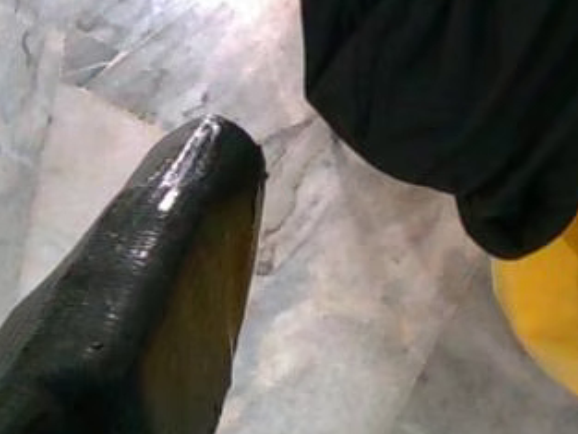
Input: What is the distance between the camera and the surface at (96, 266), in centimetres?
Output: 7 centimetres
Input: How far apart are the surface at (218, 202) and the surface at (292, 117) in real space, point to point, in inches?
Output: 41 inches
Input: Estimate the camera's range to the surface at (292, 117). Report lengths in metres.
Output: 1.11 metres
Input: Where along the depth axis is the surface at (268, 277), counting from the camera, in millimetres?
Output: 946 millimetres
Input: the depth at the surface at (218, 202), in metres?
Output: 0.08 metres
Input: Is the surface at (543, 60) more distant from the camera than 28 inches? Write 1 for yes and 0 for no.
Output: 0
